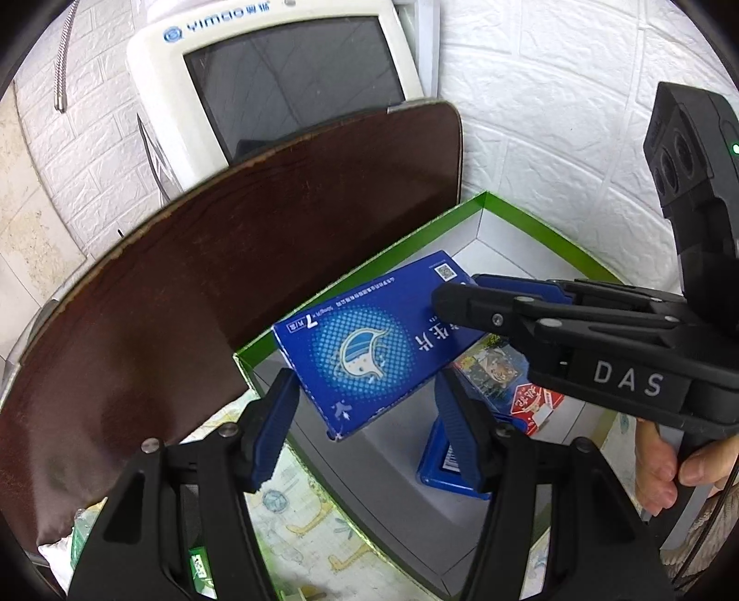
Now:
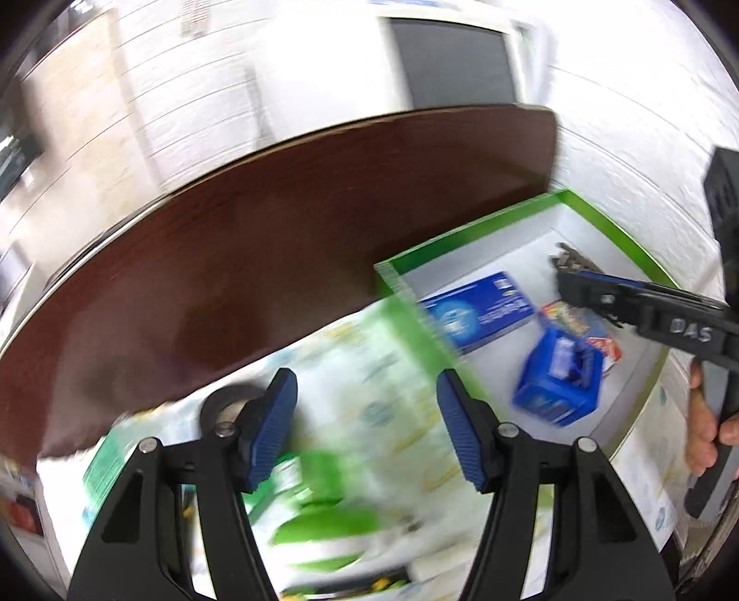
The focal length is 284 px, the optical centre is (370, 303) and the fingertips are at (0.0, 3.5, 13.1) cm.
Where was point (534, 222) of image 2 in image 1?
[452, 235]
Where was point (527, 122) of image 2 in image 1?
[415, 123]
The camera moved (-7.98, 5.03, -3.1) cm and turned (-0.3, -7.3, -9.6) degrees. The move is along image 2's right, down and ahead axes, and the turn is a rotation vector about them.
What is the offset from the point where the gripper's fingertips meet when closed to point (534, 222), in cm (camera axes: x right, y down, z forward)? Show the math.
Same point in image 1: (452, 235)
Lens distortion: too large to triangulate
Depth ≈ 27.6 cm
Right of the camera ≈ 18.8 cm
Down from the camera ≈ -9.3 cm
Offset = (right, down, depth) - fingertips = (18.8, -9.3, 27.6) - (0.0, 3.5, 13.1) = (18.8, -12.8, 14.5) cm
Between the fingers? no
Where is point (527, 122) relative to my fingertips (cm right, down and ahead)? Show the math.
Same point in image 1: (415, 123)
Lens distortion: too large to triangulate
Depth ≈ 18.9 cm
Right of the camera ≈ 14.3 cm
Down from the camera ≈ -16.4 cm
Offset = (right, down, depth) - fingertips = (14.3, -16.4, 18.9) - (0.0, 3.5, 13.1) = (14.3, -19.9, 5.8) cm
Between the fingers? no
